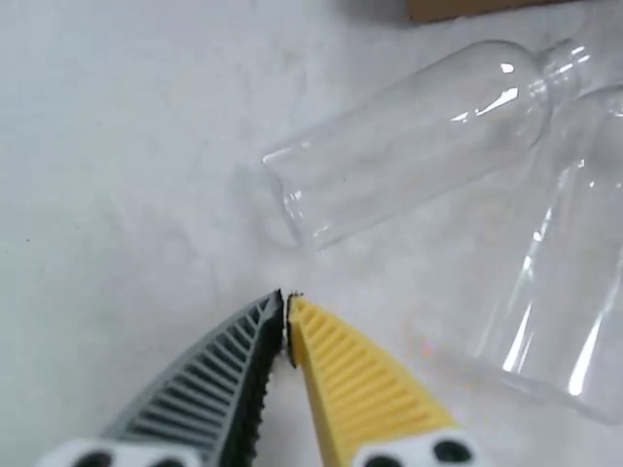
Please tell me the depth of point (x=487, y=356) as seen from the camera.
14.2 centimeters.
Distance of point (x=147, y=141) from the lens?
20.9 centimeters.
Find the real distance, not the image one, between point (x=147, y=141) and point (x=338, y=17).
10.5 centimeters.
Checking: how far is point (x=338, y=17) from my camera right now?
20.0 centimeters.
